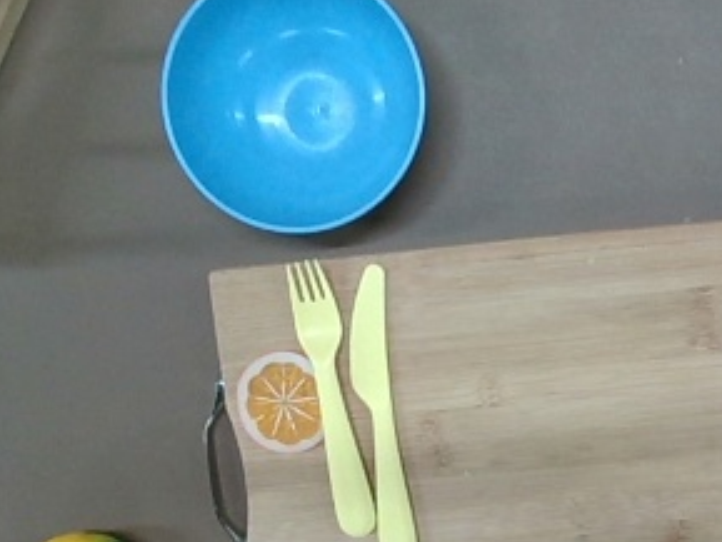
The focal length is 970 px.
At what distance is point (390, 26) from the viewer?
0.504 metres

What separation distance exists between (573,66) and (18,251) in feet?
1.096

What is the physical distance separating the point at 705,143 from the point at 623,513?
0.694 ft

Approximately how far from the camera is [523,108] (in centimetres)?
53.8

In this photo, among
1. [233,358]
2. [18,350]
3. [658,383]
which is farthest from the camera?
[18,350]

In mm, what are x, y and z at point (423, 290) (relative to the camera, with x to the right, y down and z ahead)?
(36, 11, 539)

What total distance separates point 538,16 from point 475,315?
6.59 inches

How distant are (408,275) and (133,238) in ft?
0.531

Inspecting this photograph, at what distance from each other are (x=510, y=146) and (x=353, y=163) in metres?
0.087

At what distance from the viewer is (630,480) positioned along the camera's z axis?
1.702 ft

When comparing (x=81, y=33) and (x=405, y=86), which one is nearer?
(x=405, y=86)

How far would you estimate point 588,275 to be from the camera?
51.9 cm

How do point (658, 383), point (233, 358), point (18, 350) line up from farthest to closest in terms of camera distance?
point (18, 350), point (233, 358), point (658, 383)

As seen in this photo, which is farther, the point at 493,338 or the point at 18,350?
the point at 18,350

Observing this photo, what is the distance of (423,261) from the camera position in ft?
1.768

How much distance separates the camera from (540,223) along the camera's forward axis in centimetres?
53.8

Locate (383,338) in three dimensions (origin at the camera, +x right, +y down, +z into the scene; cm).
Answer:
(1.4, 3.8, 54.2)

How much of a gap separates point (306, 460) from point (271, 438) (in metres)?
0.023

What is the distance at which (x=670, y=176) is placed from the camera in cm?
52.1

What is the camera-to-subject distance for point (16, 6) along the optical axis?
58.6 centimetres

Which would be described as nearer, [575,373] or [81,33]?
[575,373]

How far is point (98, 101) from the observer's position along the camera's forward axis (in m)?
0.589

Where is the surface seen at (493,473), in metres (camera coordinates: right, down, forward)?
(0.074, 0.114, 0.535)
